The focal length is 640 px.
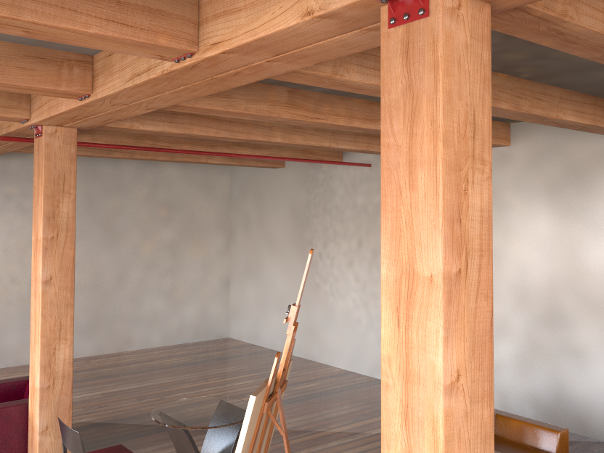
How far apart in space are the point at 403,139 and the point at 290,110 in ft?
10.6

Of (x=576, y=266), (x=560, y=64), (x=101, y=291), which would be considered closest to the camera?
(x=560, y=64)

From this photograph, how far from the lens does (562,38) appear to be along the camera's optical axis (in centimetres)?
294

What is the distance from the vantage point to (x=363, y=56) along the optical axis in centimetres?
395

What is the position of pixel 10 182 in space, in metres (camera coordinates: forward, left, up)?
(9.85, 4.45, 0.67)

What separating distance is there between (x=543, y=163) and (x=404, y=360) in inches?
216

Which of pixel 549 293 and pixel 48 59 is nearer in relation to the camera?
pixel 48 59

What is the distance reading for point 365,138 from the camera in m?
8.03

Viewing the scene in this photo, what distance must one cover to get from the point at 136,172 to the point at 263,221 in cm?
236

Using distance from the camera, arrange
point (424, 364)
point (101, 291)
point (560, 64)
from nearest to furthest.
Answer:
point (424, 364) < point (560, 64) < point (101, 291)

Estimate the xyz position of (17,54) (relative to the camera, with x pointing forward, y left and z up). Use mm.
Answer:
(4079, 1822, 1103)

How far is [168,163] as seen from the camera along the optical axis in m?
11.5

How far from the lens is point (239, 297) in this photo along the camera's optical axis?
12.0m

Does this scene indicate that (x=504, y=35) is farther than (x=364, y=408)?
No

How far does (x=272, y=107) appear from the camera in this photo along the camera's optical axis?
17.5 feet

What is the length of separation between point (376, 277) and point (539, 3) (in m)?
6.88

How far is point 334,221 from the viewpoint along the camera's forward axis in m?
9.93

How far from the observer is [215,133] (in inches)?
263

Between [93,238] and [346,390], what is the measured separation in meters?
4.92

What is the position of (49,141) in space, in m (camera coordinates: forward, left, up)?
(5.64, 2.22, 0.75)

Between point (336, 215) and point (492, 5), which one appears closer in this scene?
point (492, 5)

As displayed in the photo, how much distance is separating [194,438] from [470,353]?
510cm

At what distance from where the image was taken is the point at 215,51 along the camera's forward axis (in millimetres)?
3108
